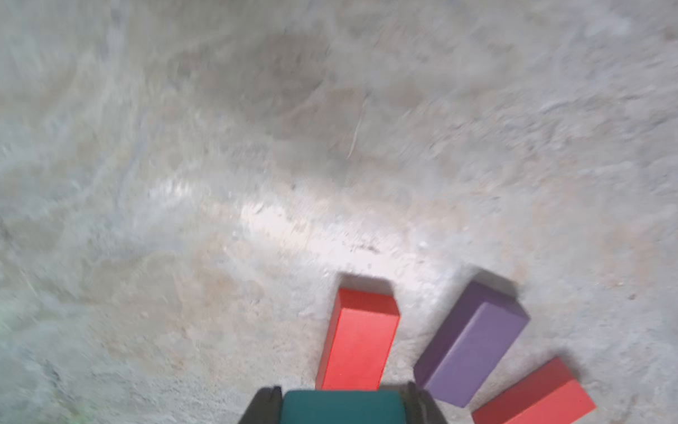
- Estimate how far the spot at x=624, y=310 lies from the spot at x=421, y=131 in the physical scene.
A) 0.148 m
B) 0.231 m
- A
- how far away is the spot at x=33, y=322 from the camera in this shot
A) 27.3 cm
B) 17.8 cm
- B
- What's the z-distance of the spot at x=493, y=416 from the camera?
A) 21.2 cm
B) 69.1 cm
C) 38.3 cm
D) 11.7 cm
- A
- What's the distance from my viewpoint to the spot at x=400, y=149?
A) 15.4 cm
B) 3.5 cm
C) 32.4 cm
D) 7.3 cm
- A
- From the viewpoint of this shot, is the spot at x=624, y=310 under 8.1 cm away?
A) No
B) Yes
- A
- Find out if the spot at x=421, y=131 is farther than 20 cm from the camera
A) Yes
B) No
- B
